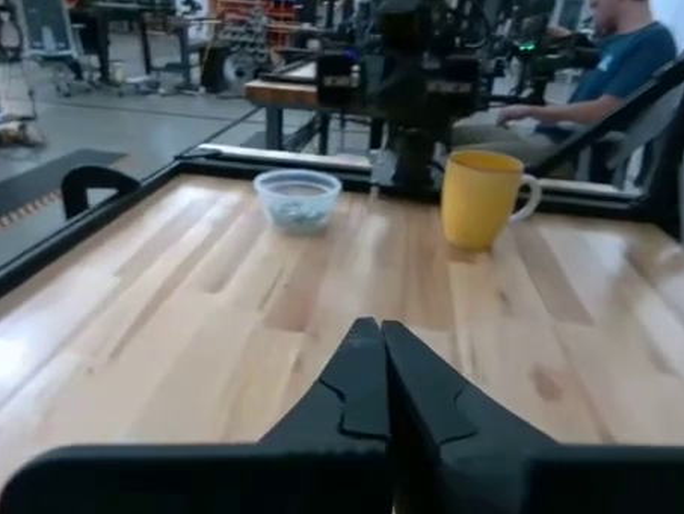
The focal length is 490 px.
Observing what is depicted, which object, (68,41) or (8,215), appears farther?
(68,41)

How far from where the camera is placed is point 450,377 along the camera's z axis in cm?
7.7

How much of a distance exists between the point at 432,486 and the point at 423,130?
69.3 cm

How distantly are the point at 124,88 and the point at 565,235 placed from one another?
5.413 metres

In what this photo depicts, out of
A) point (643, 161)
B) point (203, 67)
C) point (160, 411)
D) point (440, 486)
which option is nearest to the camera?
point (440, 486)

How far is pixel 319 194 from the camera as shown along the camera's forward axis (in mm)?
629

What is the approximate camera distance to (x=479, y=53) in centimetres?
54.4

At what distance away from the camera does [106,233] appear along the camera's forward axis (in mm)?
565

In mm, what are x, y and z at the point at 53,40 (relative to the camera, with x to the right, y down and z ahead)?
(-2132, -1601, 3588)

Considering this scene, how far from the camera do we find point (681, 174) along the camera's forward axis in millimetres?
668

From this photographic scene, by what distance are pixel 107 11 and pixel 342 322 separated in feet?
15.670

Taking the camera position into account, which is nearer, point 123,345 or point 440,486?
point 440,486

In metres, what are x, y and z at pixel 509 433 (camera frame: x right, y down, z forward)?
(0.021, 0.022, 0.060)

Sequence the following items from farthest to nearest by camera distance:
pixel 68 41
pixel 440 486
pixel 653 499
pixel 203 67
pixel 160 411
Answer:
pixel 203 67 → pixel 68 41 → pixel 160 411 → pixel 440 486 → pixel 653 499

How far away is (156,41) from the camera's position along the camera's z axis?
4.724 meters

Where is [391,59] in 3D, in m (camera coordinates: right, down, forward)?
(0.055, -0.217, 0.539)

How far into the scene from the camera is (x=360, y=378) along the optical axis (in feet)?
0.252

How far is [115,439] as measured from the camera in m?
0.302

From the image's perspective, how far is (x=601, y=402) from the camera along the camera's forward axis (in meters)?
0.361

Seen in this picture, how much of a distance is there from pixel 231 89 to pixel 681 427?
15.181ft

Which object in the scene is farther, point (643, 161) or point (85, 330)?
point (643, 161)

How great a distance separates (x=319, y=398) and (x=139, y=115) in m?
4.997

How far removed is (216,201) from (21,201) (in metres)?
2.652
